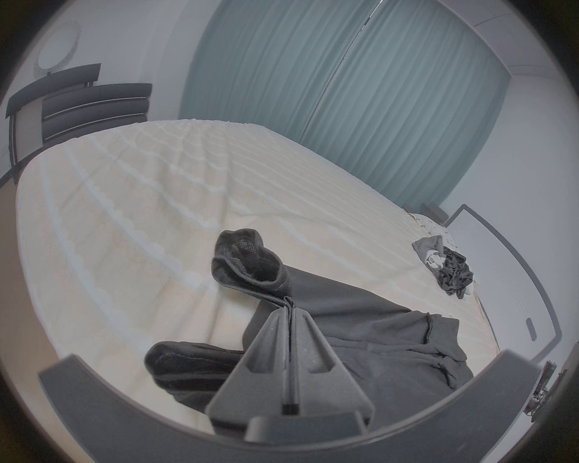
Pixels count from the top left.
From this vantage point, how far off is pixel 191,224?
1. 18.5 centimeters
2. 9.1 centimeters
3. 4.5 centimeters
1

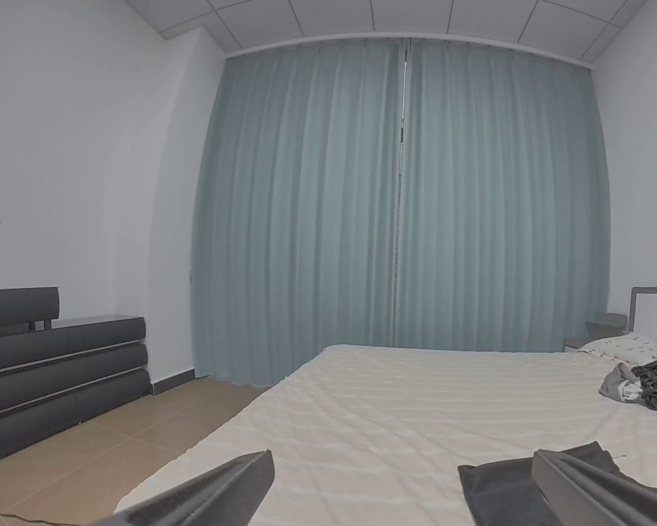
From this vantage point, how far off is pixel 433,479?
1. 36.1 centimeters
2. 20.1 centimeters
1

